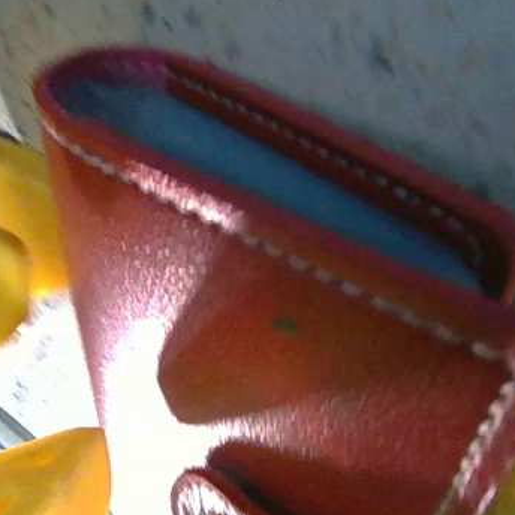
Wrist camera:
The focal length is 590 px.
How should the TCP move vertically in its camera image, up or down, to point straight at the card holder at [324, 381]? Return JSON.

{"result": "up"}

From this vantage point, how far off is the card holder at [324, 381]? Give it in cm. A rough figure will do. Return JSON.

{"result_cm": 7}

